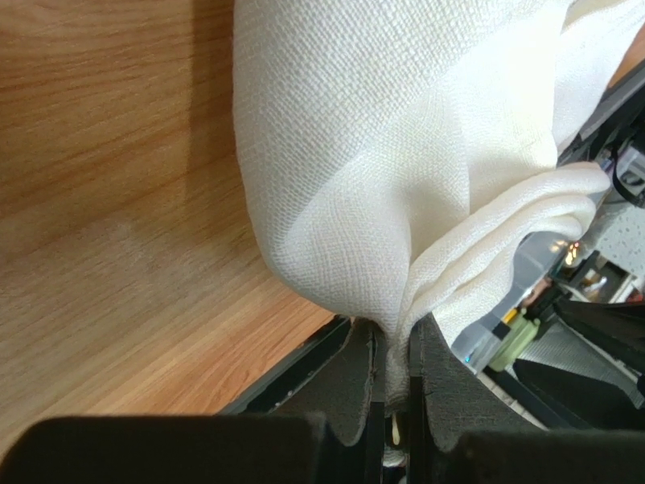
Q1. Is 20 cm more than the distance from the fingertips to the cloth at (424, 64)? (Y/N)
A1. Y

